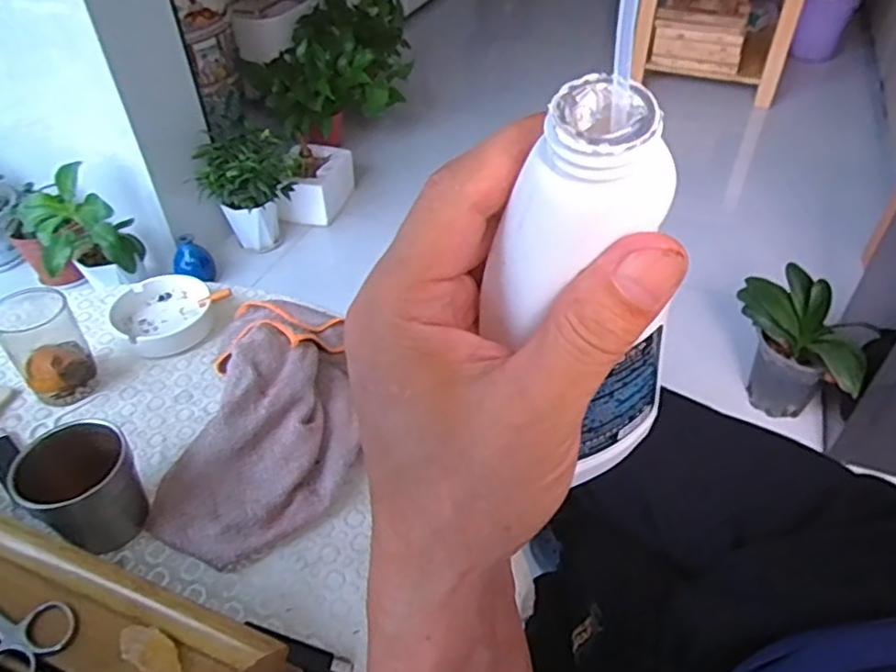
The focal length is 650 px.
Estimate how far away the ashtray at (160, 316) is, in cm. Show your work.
Edges: (108, 315), (213, 315)
Actual span ≈ 10.2 cm
Apparent span = 213 - 108 = 105 px
Distance from the camera = focal length × actual span / apparent span = 650 × 10.2 / 105 = 63.1 cm
